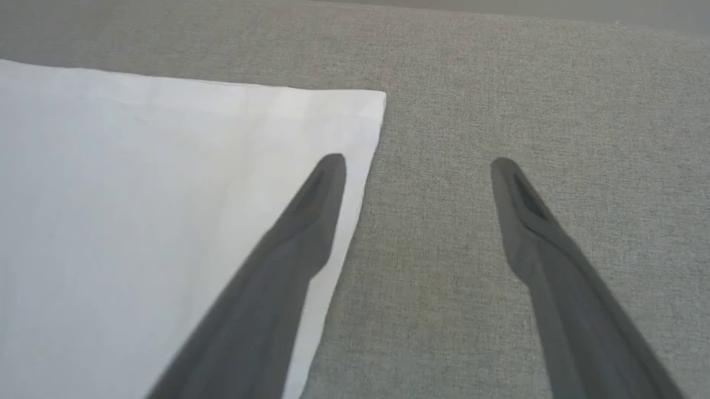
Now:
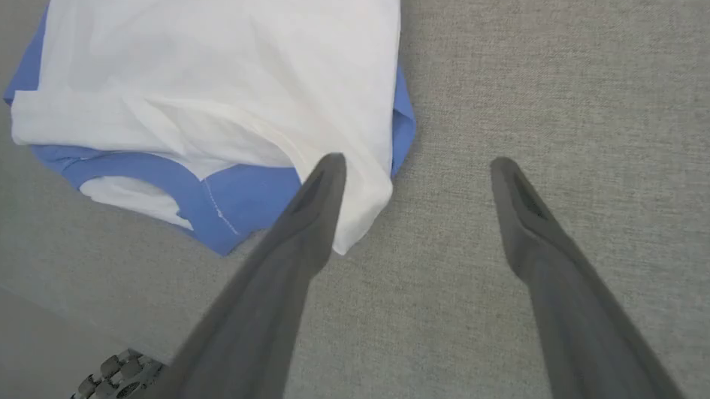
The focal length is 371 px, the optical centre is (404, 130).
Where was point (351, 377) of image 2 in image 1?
out of view
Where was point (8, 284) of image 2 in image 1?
out of view
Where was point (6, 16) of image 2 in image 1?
out of view
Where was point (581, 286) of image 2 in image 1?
on the gripper
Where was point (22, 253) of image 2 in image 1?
out of view
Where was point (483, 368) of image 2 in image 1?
out of view
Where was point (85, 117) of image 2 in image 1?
out of view
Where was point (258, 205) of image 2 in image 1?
out of view
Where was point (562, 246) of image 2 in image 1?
on the gripper
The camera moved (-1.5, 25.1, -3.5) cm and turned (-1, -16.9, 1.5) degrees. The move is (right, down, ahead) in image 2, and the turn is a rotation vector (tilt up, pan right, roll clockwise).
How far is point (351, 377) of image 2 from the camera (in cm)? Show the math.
Same point in image 1: out of view, so can't triangulate
Depth by eye ≈ 17.4 cm
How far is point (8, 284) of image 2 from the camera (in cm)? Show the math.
Same point in image 1: out of view, so can't triangulate
Depth by eye ≈ 29.4 cm
